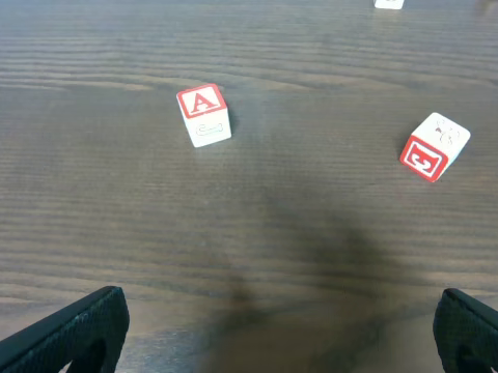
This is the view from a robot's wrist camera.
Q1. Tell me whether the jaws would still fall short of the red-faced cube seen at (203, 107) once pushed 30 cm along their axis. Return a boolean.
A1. false

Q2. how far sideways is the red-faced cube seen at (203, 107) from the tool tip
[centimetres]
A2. 5.2 cm to the left

